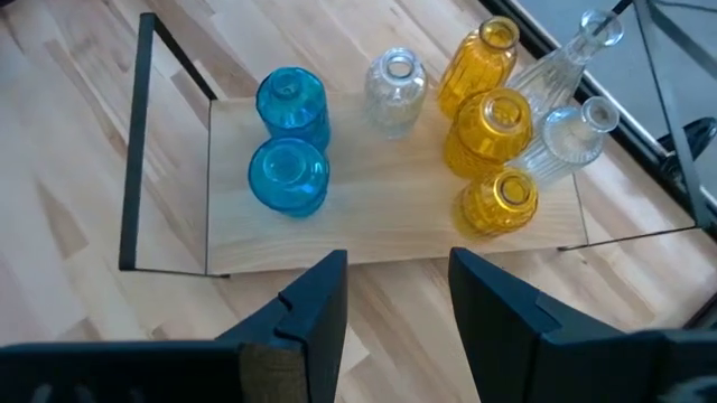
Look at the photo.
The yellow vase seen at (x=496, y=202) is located 0.217m from the end effector's fingertips.
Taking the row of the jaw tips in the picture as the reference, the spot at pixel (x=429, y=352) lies below it.
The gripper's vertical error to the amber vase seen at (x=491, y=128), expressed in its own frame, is 0.006m up.
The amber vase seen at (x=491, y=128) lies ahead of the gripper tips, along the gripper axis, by 0.218m.
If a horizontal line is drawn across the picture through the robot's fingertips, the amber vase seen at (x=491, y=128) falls above it.
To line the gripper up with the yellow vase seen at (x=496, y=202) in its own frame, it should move 0.097m right and 0.050m down.
